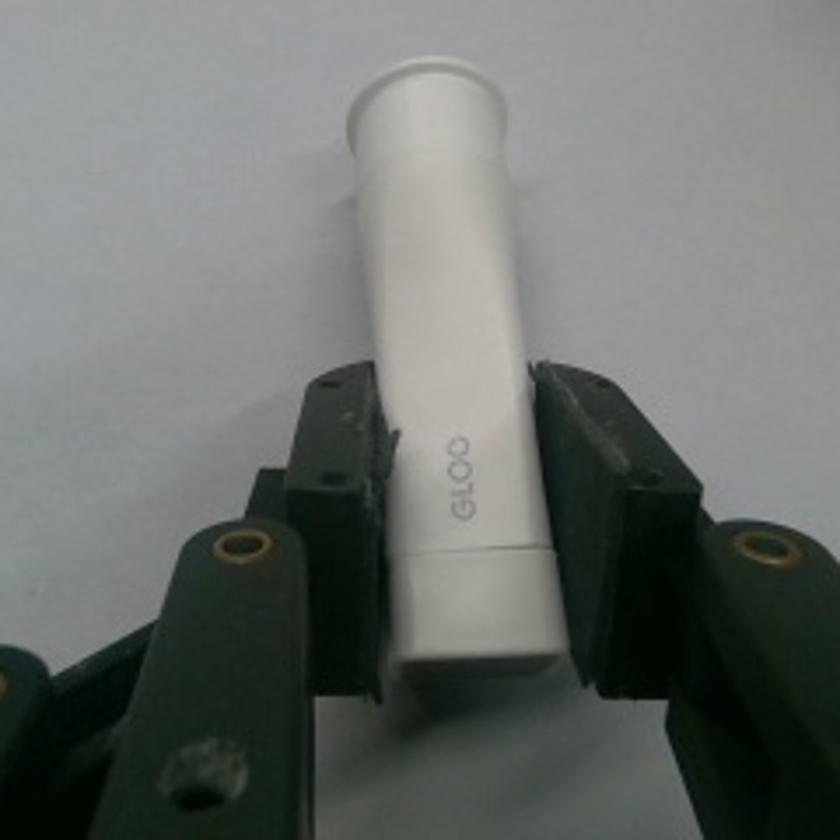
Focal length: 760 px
Q1. I'm curious how wide the white tube is. Roughly is fine.
A1. Looks like 18 millimetres.

